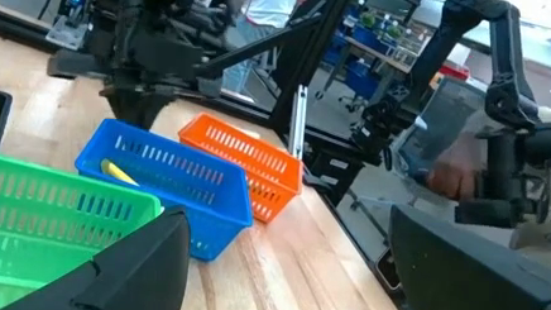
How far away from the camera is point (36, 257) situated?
10.97 inches

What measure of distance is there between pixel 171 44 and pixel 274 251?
0.769 feet

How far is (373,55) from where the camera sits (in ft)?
11.098

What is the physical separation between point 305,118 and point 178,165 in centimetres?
39.9

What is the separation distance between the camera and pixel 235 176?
0.422m

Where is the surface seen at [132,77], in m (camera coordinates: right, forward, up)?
(-0.143, 0.398, 0.077)

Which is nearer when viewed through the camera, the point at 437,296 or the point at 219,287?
the point at 437,296

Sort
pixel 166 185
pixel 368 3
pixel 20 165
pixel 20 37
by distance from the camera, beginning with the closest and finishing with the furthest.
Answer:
1. pixel 20 165
2. pixel 166 185
3. pixel 20 37
4. pixel 368 3

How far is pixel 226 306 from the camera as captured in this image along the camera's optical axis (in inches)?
12.96

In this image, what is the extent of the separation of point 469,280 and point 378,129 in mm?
694

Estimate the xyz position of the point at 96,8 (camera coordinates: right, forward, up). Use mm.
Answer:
(-284, 627, 233)

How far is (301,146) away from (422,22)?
365.9cm

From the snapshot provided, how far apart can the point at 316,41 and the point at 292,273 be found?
1.689ft

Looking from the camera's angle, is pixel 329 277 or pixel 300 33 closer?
pixel 329 277

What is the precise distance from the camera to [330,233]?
21.02 inches

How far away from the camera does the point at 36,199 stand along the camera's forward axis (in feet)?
0.927

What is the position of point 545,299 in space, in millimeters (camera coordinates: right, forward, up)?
(39, 62, -21)

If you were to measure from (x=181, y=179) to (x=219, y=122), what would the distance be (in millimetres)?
150

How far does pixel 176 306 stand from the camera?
92mm

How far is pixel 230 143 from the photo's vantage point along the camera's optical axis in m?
0.559

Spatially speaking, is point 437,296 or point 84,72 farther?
point 84,72

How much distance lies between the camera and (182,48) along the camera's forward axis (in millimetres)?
383

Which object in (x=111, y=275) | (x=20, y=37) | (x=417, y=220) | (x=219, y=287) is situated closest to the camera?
(x=111, y=275)
